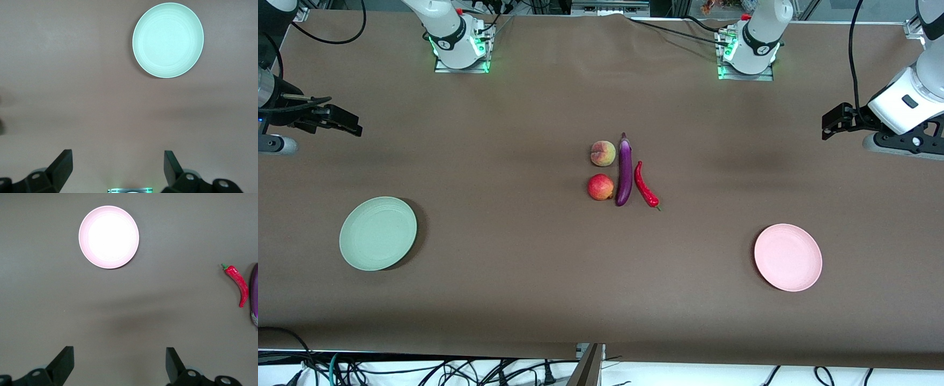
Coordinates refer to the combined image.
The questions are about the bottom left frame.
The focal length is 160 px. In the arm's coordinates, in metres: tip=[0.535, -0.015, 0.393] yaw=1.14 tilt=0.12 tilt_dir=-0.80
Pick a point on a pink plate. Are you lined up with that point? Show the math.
Pink plate: at (109, 237)
Where the gripper would land: (132, 286)
Gap right in the image ~ -0.075 m
Gap up in the image ~ 0.168 m
Image right, in the arm's axes = (cos(yaw), sin(yaw)) = (cos(1.14), sin(1.14)) = (0.418, 0.909)
Image up, in the arm's axes = (-sin(yaw), cos(yaw)) = (-0.909, 0.418)
Move = gap right * image right + gap up * image up = -0.075 * (0.418, 0.909) + 0.168 * (-0.909, 0.418) = (-0.184, 0.002) m
Target = tip + move = (0.535, -0.015) + (-0.184, 0.002) = (0.351, -0.013) m
Length of the move = sqrt((-0.184)**2 + 0.002**2) = 0.184 m
Lined up (within 0.02 m)? 0.184 >= 0.02, so no
